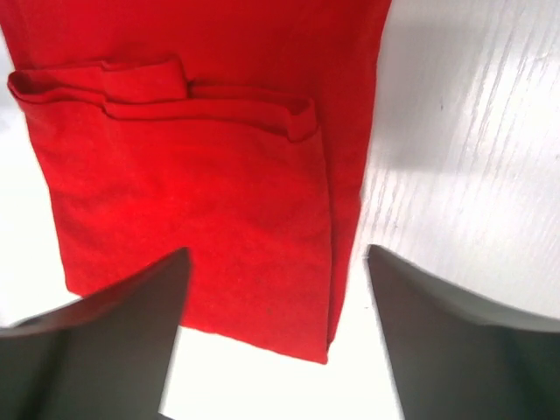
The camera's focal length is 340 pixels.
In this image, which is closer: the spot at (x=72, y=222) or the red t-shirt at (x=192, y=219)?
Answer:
The red t-shirt at (x=192, y=219).
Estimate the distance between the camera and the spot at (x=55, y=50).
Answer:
205 millimetres.
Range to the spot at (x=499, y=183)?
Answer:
169 millimetres.
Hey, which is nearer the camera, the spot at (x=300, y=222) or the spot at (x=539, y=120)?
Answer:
The spot at (x=539, y=120).
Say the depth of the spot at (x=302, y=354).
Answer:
249 millimetres.
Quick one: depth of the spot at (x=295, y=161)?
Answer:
186 millimetres.
